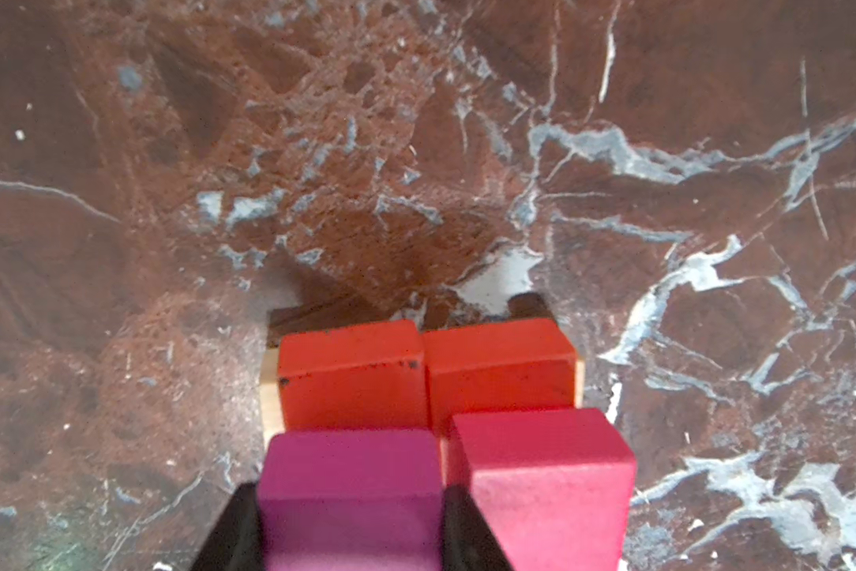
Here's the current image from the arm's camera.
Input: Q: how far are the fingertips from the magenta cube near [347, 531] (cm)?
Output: About 1.0 centimeters
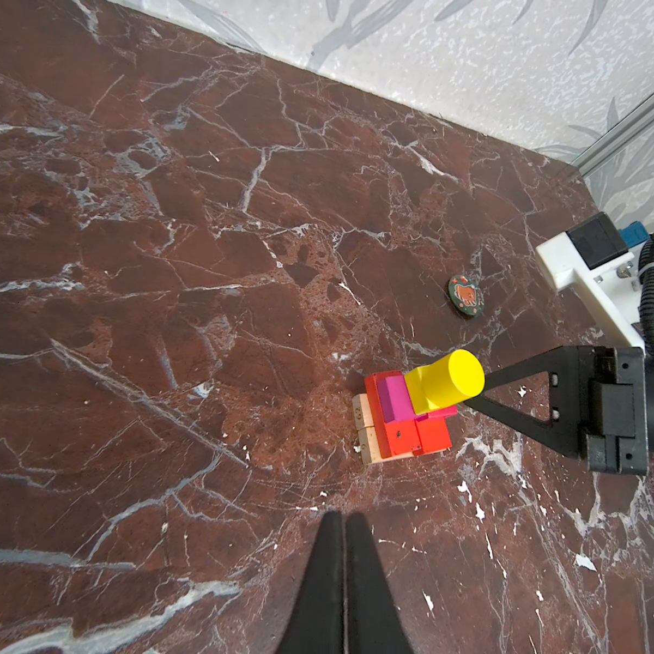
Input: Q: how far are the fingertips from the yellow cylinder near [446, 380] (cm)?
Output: About 16.1 centimeters
